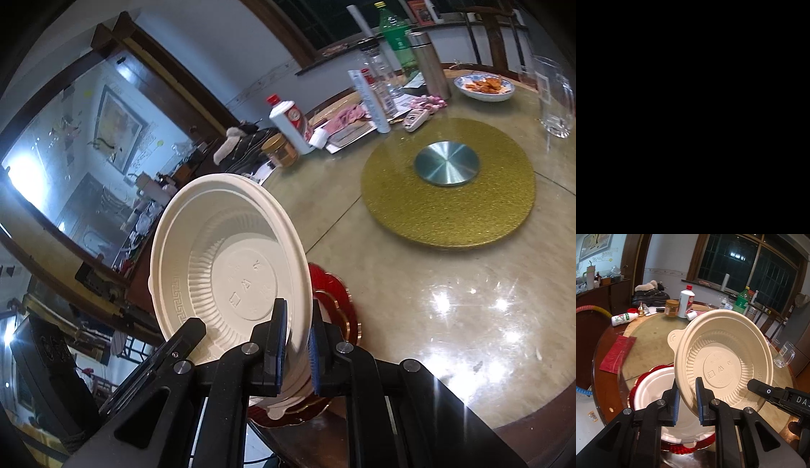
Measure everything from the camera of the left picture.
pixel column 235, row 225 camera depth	0.163 m
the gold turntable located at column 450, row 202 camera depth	0.254 m
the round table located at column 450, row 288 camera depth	0.219 m
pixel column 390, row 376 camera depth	0.067 m
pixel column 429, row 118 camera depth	0.358 m
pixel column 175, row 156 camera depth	1.318 m
